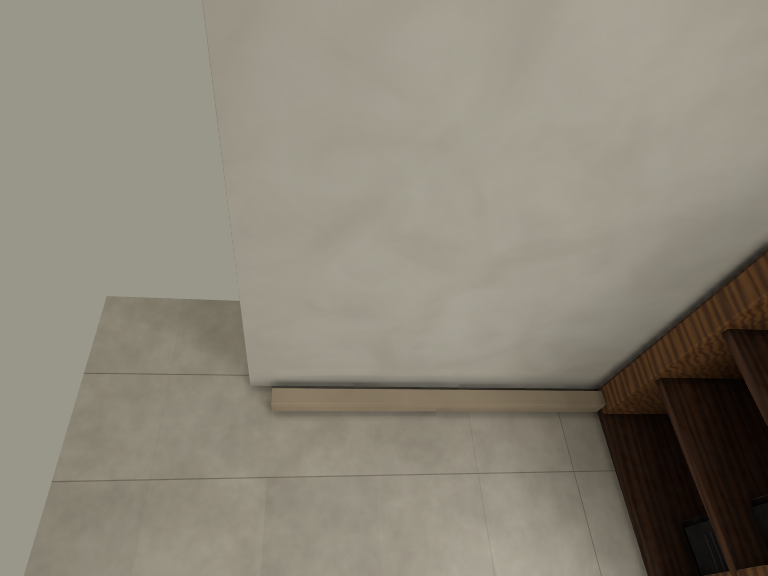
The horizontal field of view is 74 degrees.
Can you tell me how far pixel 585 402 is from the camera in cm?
240.9

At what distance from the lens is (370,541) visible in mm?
2004

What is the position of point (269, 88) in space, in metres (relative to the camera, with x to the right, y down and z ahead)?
(-0.242, -0.422, 1.083)

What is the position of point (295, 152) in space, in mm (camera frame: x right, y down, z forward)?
(-212, -325, 1227)

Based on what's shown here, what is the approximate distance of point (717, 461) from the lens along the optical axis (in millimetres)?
1936

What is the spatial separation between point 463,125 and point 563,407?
168.1 cm

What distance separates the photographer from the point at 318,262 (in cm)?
158.4

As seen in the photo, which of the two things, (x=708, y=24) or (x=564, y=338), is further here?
(x=564, y=338)

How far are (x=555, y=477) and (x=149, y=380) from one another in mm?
1836

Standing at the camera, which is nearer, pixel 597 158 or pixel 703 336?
pixel 597 158

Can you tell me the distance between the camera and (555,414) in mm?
2449

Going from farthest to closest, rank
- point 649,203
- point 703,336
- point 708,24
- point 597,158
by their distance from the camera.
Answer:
point 703,336
point 649,203
point 597,158
point 708,24

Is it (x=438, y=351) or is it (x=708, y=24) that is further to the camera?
(x=438, y=351)

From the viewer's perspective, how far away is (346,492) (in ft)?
6.87

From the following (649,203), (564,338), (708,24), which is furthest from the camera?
(564,338)

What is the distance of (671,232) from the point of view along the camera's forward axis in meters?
1.57

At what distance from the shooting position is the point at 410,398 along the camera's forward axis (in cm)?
227.9

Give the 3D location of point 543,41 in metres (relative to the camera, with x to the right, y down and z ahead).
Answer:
(0.322, -0.498, 1.034)

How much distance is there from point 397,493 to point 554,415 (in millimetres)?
859

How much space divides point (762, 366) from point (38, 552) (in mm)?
2586

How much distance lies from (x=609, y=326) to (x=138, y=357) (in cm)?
201.3

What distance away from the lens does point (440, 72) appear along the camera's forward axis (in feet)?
3.53

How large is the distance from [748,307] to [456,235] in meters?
1.02
